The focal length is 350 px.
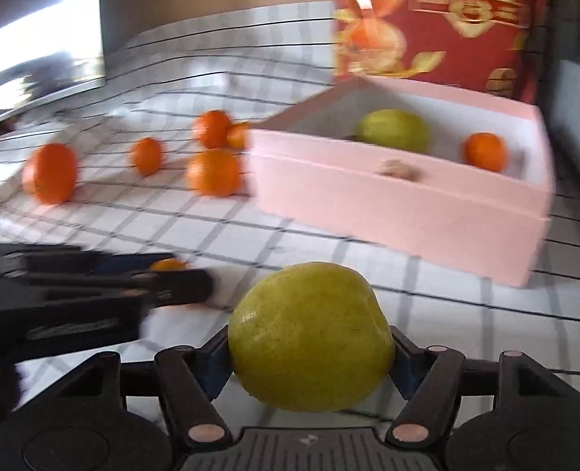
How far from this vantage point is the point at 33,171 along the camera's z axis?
29.8cm

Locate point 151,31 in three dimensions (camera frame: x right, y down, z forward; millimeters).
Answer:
(-265, -384, 533)

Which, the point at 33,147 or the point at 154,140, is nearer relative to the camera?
the point at 154,140

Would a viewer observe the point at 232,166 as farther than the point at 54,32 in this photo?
No

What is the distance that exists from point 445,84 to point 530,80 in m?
0.10

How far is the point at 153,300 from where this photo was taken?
0.15m

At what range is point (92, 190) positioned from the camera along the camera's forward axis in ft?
1.17

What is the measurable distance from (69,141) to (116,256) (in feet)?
1.36

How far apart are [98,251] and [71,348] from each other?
0.09 m

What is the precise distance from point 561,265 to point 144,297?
25.3cm

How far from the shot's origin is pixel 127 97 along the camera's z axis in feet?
1.86

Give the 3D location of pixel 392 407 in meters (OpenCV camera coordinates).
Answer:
(0.045, 0.076, 0.136)

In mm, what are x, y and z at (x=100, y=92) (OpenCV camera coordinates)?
(-389, -296, 590)

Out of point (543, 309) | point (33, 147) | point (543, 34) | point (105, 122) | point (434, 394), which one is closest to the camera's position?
point (434, 394)

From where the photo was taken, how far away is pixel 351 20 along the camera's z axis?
1.164 ft

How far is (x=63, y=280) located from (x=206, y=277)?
0.264 feet

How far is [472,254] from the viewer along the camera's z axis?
0.18 metres

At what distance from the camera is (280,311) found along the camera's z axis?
106 millimetres

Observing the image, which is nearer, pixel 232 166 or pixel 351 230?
pixel 351 230

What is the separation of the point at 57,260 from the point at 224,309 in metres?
0.10

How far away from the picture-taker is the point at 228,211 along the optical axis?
278mm

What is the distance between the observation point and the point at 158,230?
0.27 metres

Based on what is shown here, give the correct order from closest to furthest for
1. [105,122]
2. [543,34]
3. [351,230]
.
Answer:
1. [351,230]
2. [543,34]
3. [105,122]
